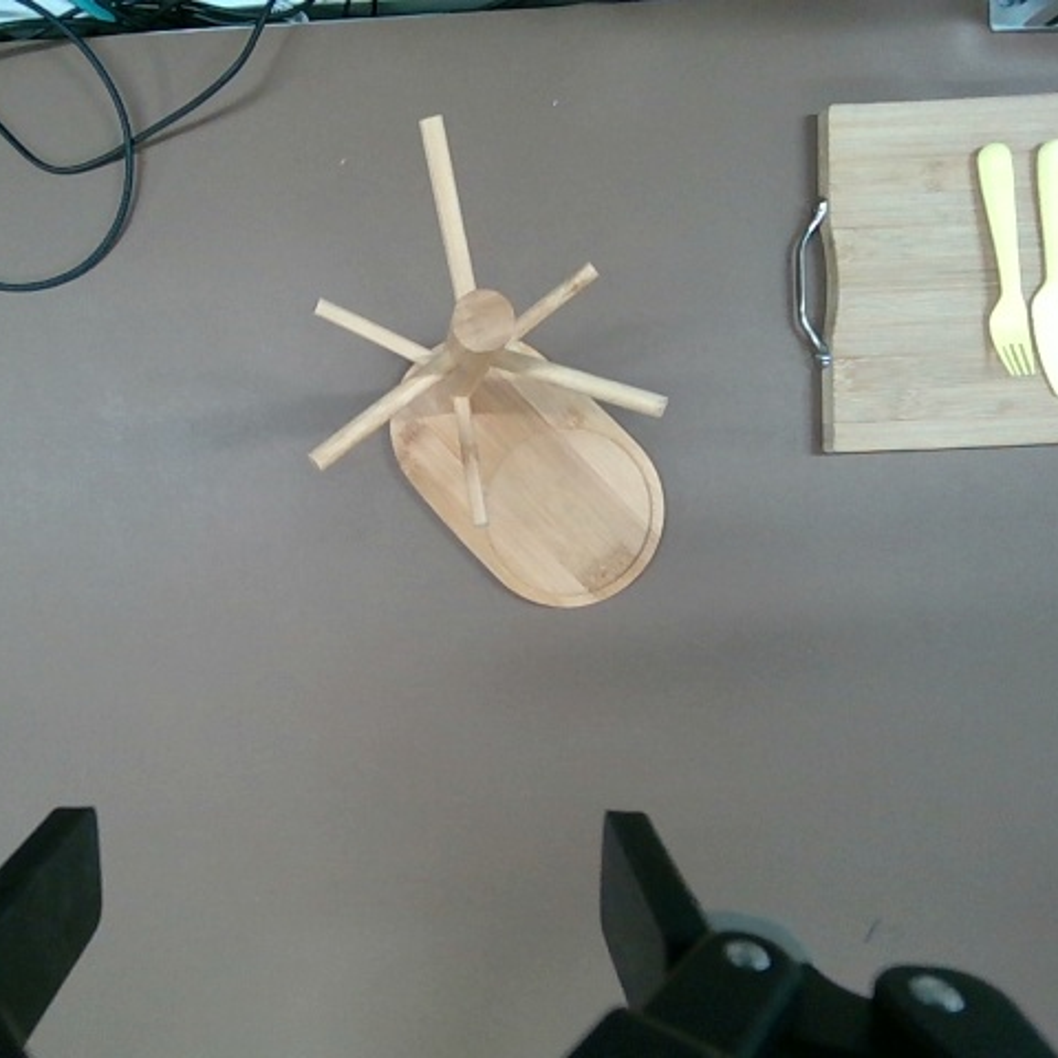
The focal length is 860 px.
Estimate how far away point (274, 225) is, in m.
0.607
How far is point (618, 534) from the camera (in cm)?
60.9
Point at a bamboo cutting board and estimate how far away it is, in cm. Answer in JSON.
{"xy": [918, 380], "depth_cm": 59.5}
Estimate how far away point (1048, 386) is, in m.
0.594
